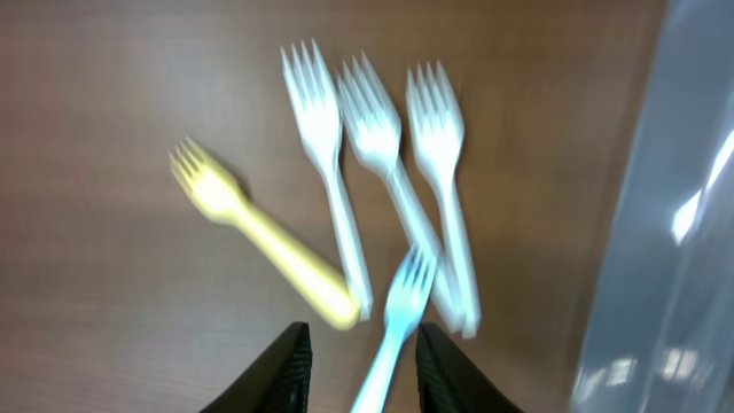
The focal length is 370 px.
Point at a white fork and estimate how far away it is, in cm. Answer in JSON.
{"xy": [312, 92], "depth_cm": 23.5}
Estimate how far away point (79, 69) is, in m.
0.244
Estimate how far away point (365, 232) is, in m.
0.247
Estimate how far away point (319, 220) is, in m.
0.248
